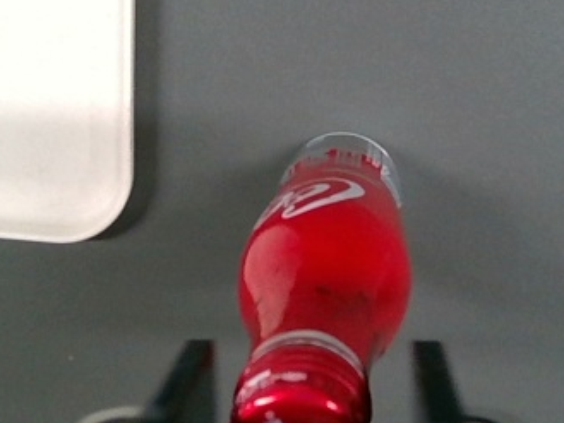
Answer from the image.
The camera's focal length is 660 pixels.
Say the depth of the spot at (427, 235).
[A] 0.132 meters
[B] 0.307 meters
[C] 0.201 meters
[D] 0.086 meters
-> B
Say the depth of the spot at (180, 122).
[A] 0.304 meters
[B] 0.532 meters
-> A
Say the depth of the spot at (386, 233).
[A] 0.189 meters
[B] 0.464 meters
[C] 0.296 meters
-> A
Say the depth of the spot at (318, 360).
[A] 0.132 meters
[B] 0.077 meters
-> A
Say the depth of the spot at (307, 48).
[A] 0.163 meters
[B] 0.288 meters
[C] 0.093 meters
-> B
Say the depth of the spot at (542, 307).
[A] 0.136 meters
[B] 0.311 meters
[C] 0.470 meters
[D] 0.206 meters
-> B
